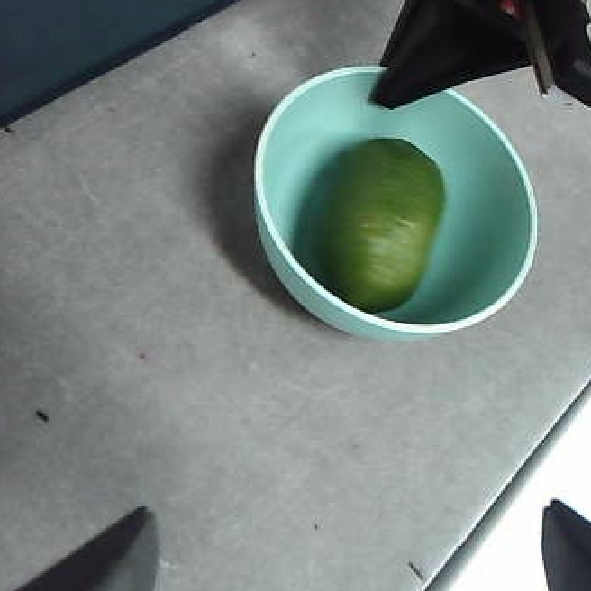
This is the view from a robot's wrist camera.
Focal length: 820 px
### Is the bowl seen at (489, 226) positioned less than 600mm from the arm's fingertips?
Yes

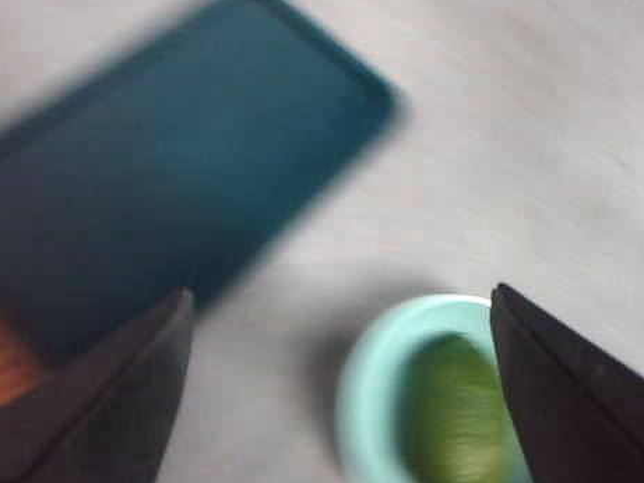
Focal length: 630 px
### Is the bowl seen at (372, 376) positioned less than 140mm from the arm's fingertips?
No

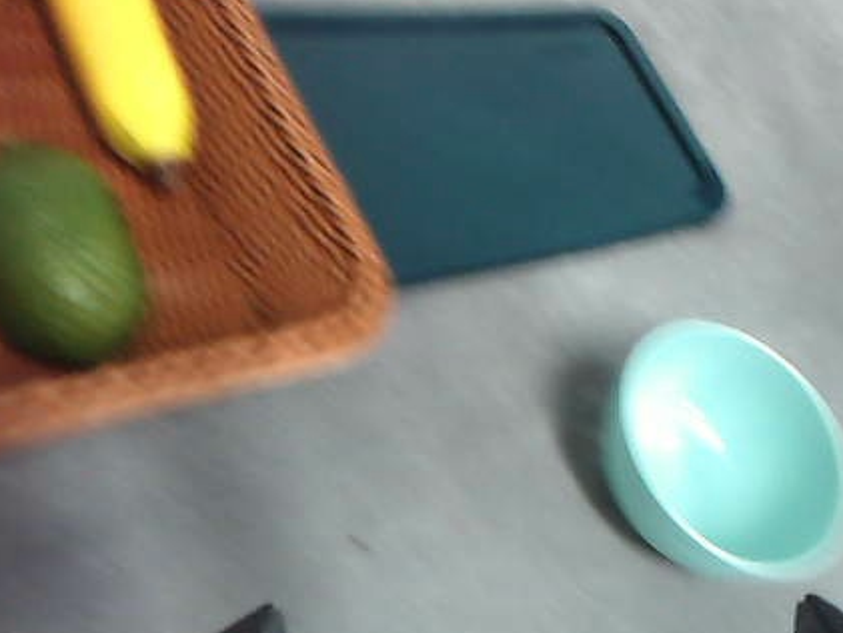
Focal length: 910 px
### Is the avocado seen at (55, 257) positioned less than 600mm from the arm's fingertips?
Yes

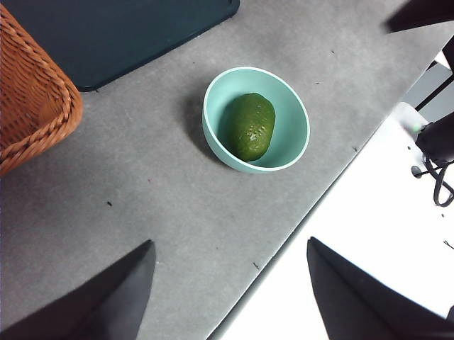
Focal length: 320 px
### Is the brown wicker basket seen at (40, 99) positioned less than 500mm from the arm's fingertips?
Yes

